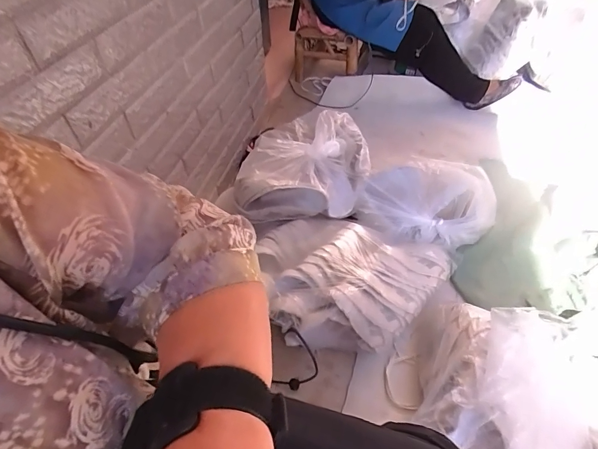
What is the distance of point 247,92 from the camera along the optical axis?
1.262 m

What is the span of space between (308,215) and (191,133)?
1.171 feet

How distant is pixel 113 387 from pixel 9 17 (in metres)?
0.499

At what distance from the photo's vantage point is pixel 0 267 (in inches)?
6.66

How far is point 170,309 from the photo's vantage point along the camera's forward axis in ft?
0.700

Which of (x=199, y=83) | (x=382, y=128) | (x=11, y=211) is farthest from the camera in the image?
(x=382, y=128)

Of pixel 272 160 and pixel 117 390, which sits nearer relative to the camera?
pixel 117 390

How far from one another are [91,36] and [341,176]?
2.014ft

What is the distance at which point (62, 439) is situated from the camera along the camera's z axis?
174 mm

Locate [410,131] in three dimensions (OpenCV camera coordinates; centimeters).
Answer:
(46.4, -38.8, 153.9)

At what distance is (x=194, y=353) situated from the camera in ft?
0.618

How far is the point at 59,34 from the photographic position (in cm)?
53.1

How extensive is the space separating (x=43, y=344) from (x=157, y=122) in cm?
68.0

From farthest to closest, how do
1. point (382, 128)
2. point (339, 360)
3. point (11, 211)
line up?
point (382, 128) > point (339, 360) > point (11, 211)

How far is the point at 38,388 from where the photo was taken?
168mm

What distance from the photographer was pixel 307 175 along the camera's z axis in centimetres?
87.0

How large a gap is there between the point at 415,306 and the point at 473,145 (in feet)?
3.071

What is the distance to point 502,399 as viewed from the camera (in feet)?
1.968

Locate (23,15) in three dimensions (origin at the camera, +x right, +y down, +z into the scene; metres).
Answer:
(-0.355, -0.270, 0.476)

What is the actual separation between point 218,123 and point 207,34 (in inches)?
9.06

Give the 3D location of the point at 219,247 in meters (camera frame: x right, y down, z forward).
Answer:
(-0.051, 0.015, 0.236)

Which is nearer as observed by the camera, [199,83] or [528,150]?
[199,83]

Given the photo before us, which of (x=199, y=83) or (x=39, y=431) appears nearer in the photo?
(x=39, y=431)
